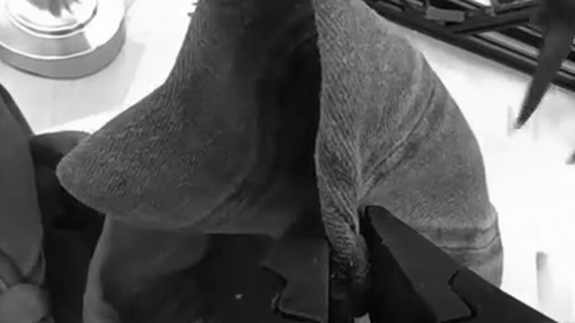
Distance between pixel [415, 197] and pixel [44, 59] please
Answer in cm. 40.4 cm
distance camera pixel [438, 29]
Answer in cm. 59.9 cm
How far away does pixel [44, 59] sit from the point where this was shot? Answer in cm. 42.6 cm
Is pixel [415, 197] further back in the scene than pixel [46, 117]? no
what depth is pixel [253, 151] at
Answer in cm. 12.5 cm
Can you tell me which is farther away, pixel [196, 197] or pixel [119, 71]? pixel [119, 71]
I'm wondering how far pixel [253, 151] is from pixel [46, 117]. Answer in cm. 37.1 cm
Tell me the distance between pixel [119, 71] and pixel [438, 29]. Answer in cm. 39.0 cm
